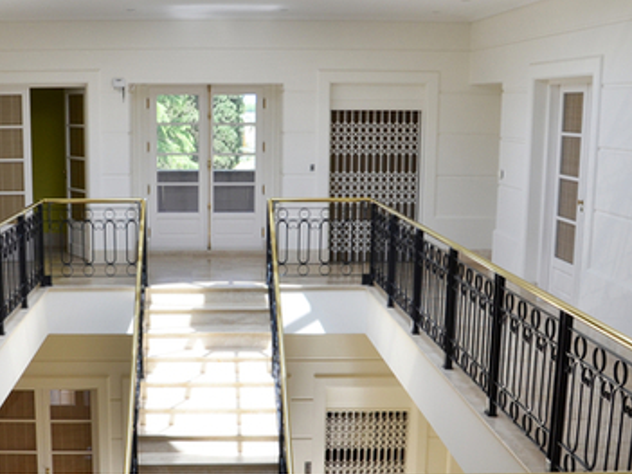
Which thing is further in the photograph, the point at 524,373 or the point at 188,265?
the point at 188,265

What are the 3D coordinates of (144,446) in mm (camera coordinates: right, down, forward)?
(-1692, 2072, 8857)

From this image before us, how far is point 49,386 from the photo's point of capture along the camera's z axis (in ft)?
40.5

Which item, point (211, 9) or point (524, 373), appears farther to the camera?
point (211, 9)

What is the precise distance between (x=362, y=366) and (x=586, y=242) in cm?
433

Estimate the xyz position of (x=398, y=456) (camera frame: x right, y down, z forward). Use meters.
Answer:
(1.19, 3.19, 13.33)

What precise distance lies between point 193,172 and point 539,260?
198 inches

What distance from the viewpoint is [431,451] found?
1333 centimetres

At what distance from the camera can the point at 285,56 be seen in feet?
40.9

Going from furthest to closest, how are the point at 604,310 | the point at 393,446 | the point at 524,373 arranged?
the point at 393,446 → the point at 604,310 → the point at 524,373

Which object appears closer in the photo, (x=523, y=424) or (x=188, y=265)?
(x=523, y=424)

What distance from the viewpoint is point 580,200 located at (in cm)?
941

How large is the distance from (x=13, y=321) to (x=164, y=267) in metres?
3.46

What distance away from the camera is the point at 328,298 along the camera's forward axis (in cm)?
1044

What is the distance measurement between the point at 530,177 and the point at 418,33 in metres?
2.93

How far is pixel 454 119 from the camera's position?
1301 centimetres

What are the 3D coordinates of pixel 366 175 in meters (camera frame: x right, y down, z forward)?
(0.69, -0.85, 13.17)

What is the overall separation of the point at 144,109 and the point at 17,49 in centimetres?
194

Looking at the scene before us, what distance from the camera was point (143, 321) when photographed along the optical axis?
990 centimetres

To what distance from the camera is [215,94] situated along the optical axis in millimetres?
12948

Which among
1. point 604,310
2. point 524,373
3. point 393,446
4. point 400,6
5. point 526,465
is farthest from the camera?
point 393,446

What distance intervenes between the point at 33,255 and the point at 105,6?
3014mm

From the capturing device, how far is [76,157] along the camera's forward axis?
13.0 meters
